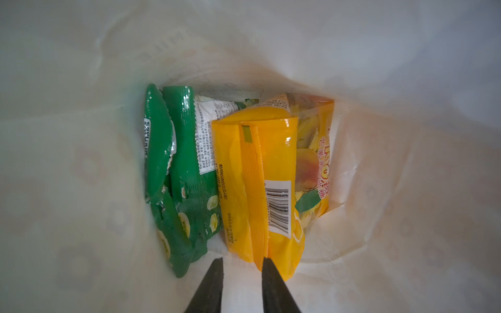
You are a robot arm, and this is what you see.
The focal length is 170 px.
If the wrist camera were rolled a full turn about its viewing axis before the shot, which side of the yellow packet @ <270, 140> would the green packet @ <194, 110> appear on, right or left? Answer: Left
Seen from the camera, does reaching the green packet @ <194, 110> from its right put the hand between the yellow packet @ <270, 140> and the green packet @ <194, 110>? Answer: Yes
